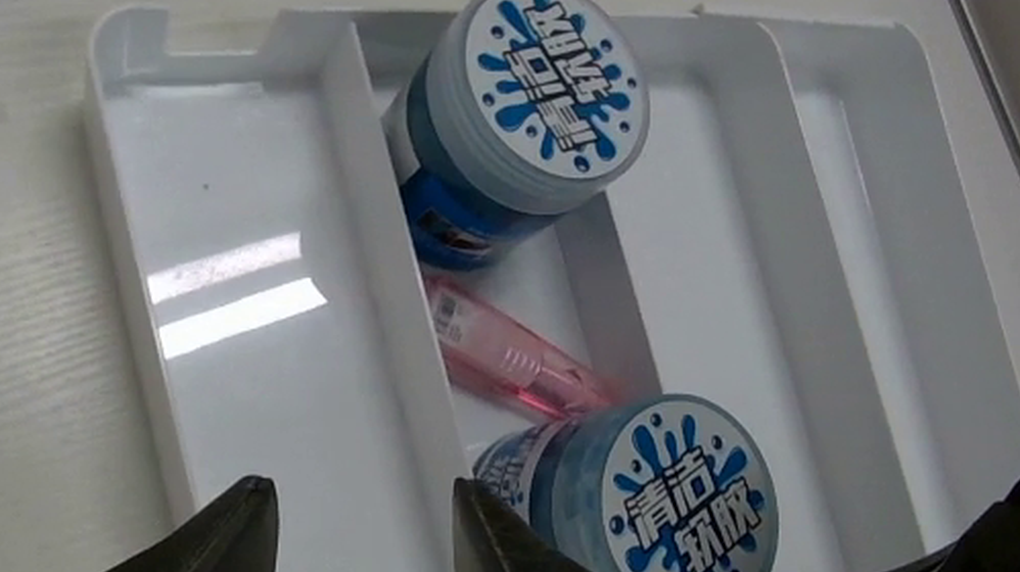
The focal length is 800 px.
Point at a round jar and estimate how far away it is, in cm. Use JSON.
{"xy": [518, 119], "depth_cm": 20.9}
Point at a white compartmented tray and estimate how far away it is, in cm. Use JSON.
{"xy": [781, 266], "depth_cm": 34.1}
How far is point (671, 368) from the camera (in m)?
0.311
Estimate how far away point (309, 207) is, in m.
0.260
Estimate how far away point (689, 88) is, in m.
0.340
